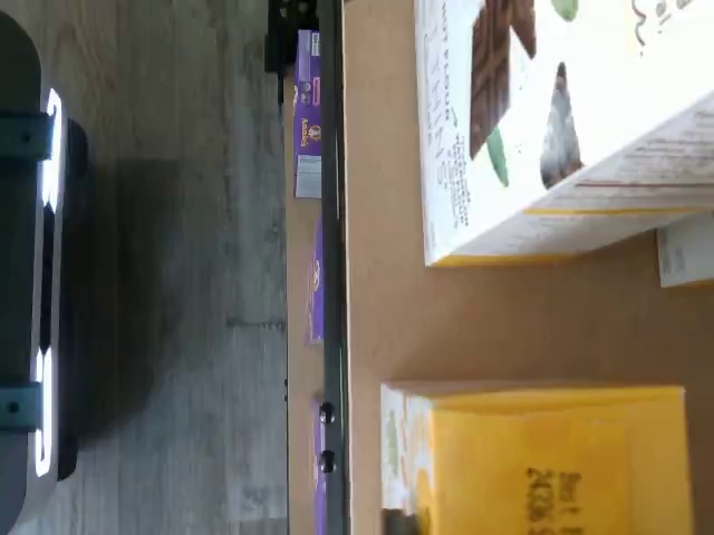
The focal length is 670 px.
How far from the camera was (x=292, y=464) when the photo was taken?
87.3 cm

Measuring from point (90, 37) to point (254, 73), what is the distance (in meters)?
0.24

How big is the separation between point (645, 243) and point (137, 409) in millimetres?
805

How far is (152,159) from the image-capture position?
0.97 m

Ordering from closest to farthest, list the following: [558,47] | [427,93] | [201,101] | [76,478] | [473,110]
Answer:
[558,47] < [473,110] < [427,93] < [76,478] < [201,101]

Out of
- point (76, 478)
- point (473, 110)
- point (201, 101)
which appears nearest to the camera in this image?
point (473, 110)

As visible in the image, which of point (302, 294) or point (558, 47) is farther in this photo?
point (302, 294)

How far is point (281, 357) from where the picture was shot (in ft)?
3.16

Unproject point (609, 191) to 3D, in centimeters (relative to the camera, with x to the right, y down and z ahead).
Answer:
(5.2, -1.9, 14.3)

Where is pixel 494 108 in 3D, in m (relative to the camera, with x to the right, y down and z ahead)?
(0.032, -0.043, 0.168)

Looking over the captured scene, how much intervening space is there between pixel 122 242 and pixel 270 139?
0.26 m

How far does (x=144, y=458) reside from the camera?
91.7cm

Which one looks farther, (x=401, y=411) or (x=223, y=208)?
(x=223, y=208)

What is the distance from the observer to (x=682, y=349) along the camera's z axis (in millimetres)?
261

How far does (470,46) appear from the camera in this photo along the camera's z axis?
0.18 meters

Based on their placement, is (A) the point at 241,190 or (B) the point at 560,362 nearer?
(B) the point at 560,362

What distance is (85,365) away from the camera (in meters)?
0.92

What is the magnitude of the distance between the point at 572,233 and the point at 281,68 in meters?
0.83

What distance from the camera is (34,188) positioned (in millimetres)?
617

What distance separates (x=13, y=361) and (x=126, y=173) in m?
0.43

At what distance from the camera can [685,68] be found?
0.307 ft

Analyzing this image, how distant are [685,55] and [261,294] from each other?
0.90 m

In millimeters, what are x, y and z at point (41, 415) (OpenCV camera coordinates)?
(-276, 115, 576)
